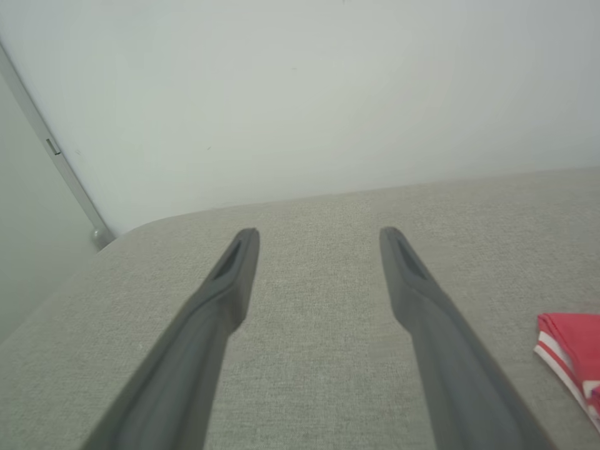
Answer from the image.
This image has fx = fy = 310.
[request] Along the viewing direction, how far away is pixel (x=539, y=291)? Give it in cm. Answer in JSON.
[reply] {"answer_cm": 21.6}
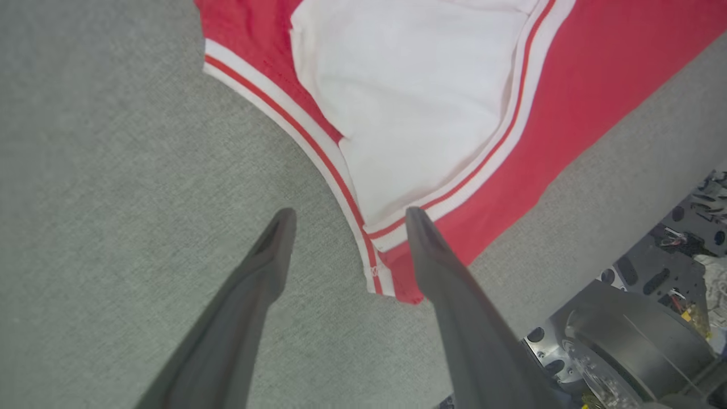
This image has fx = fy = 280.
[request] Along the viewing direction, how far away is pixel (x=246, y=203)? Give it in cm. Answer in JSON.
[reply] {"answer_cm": 15.4}
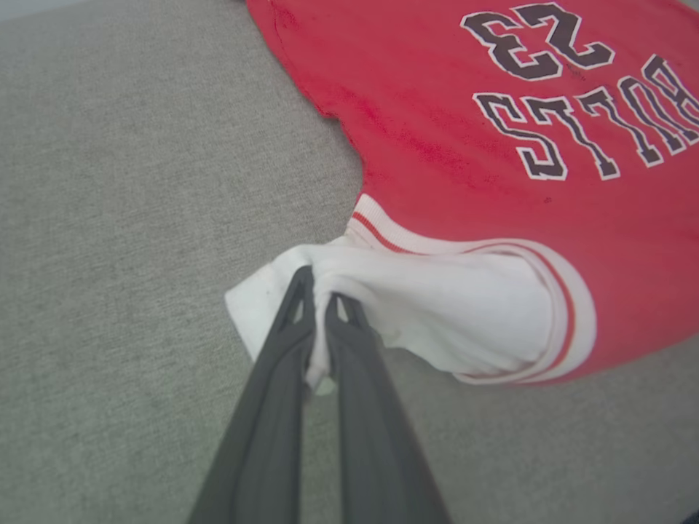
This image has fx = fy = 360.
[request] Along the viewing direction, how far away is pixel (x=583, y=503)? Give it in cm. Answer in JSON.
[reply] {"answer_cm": 14.2}
